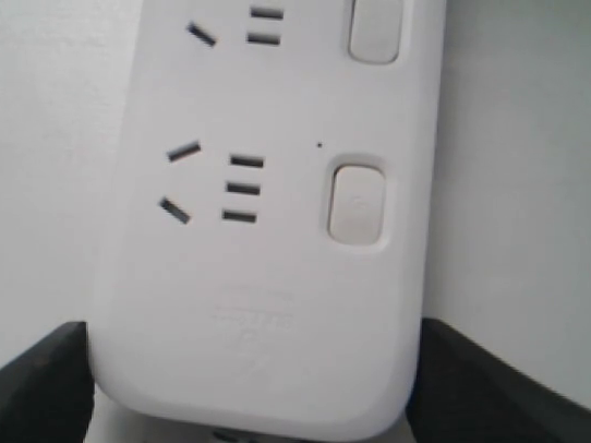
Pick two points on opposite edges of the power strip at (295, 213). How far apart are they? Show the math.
Real span ≈ 6.5 cm
Opposite edges: (113, 198), (427, 224)
Apparent span = sqrt((427 - 113)^2 + (224 - 198)^2) = 315 px
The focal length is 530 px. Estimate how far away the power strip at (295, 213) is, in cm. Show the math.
Depth = focal length * real span / apparent span = 530 * 6.5 / 315 = 10.9 cm
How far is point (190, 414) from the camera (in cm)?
10.4
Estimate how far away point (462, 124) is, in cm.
15.0
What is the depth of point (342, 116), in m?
0.112
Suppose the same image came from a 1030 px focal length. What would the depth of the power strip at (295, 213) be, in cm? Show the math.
Depth = focal length * real span / apparent span = 1030 * 6.5 / 315 = 21.3 cm
